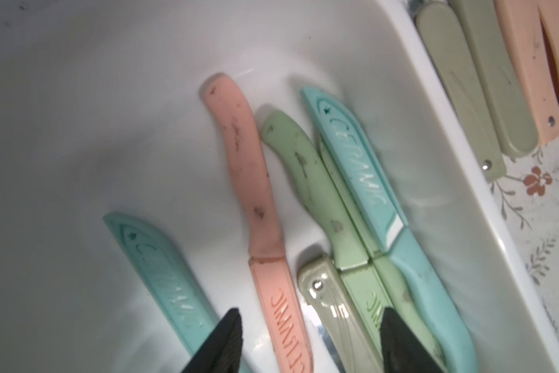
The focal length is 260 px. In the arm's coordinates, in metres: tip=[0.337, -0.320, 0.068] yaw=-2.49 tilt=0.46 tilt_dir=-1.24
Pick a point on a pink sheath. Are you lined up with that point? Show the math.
Pink sheath: at (287, 326)
Where the gripper would land: (297, 272)
Gap right in the image ≈ -0.006 m
Gap up in the image ≈ -0.027 m
Image right, in the arm's axes = (cos(yaw), sin(yaw)) = (cos(-2.49), sin(-2.49)) = (-0.795, -0.606)
Image up, in the arm's axes = (-sin(yaw), cos(yaw)) = (0.606, -0.795)
Move = gap right · image right + gap up · image up = -0.006 · (-0.795, -0.606) + (-0.027) · (0.606, -0.795) = (-0.012, 0.025) m
Target = tip + move = (0.337, -0.320) + (-0.012, 0.025) = (0.325, -0.295) m
Length of the move = √((-0.012)² + 0.025²) = 0.028 m
Lined up (within 0.02 m)? 0.028 ≥ 0.02, so no
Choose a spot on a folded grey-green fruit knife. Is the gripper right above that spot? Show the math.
Folded grey-green fruit knife: at (336, 326)
Where the gripper would land: (297, 272)
Gap right in the image ≈ 0.020 m
Gap up in the image ≈ -0.029 m
Image right, in the arm's axes = (cos(yaw), sin(yaw)) = (cos(-2.49), sin(-2.49)) = (-0.795, -0.606)
Image up, in the arm's axes = (-sin(yaw), cos(yaw)) = (0.606, -0.795)
Move = gap right · image right + gap up · image up = 0.020 · (-0.795, -0.606) + (-0.029) · (0.606, -0.795) = (-0.033, 0.011) m
Target = tip + move = (0.337, -0.320) + (-0.033, 0.011) = (0.304, -0.309) m
Length of the move = √((-0.033)² + 0.011²) = 0.035 m
Lined up (within 0.02 m)? 0.035 ≥ 0.02, so no
